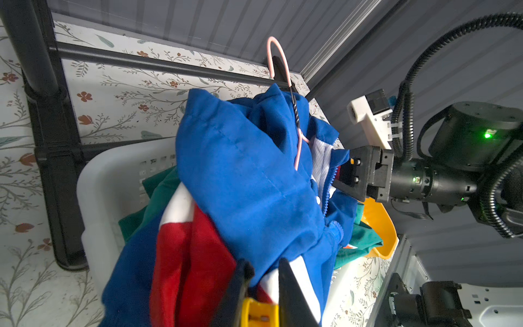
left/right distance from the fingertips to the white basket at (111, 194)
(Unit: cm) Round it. 14cm to the left.
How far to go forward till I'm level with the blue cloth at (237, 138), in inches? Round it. 2in.
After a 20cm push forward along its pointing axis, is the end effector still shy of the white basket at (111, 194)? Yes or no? No.
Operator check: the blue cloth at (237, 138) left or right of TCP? Left.
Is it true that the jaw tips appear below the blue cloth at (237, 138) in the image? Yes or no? Yes.
